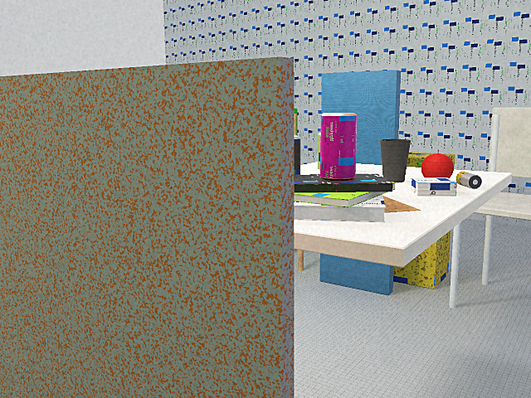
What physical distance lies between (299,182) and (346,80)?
4.932ft

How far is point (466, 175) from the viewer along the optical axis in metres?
1.169

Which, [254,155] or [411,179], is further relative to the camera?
[411,179]

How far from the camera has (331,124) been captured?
91.7 centimetres

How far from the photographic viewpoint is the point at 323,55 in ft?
15.005

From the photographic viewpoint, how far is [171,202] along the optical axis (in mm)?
476

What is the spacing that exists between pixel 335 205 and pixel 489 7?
3.363 m

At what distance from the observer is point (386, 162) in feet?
4.135

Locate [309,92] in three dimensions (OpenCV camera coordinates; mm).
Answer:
(403, -986, 4737)

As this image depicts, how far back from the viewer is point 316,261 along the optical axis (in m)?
2.887

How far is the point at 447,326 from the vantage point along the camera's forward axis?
2039 mm

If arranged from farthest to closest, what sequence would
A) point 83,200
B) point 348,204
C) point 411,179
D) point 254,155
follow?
point 411,179, point 348,204, point 83,200, point 254,155

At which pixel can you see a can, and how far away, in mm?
(338, 146), 920 mm

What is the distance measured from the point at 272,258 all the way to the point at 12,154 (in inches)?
14.88

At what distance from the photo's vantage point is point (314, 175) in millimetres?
1011

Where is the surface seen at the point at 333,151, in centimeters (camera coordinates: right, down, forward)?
(12.2, -8.6, 92.4)

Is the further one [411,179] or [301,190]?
[411,179]

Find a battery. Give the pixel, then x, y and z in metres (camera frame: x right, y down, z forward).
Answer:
(469,180), at (0.458, -0.042, 1.151)

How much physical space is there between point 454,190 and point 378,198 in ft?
0.824
